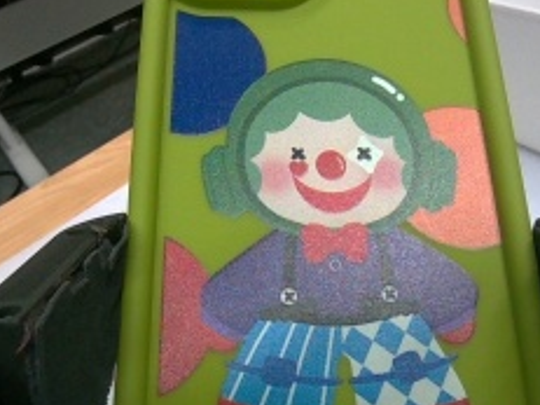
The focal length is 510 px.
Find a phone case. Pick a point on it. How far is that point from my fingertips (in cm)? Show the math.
Where the fingertips would meet: pixel (323, 263), depth ≈ 11.4 cm
Phone case: pixel (333, 385), depth ≈ 8.0 cm
Forward = object depth - fingertip depth = 8.0 - 11.4 = -3.4 cm
Right of the fingertips ≈ -0.1 cm
Down from the fingertips ≈ 1.7 cm
Straight-line distance = √(forward² + right² + down²) = √((-3.4)² + (-0.1)² + 1.7²) = 3.8 cm
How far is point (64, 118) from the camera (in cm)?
173.2
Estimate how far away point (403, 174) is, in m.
0.090
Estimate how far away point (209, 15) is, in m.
0.100
